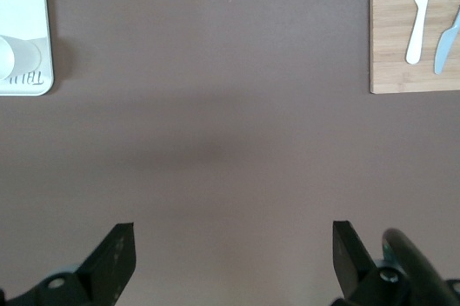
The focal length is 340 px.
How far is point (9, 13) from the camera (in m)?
0.579
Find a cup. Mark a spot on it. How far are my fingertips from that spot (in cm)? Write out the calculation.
Where the fingertips would meet: pixel (233, 227), depth ≈ 16.4 cm
Cup: pixel (3, 56), depth ≈ 52.3 cm
Forward = object depth - fingertip depth = 52.3 - 16.4 = 35.9 cm
Right of the fingertips ≈ -38.5 cm
Down from the fingertips ≈ -13.6 cm
Distance = √(forward² + right² + down²) = √(35.9² + (-38.5)² + (-13.6)²) = 54.4 cm
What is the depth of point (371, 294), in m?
0.096
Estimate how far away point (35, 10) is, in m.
0.578
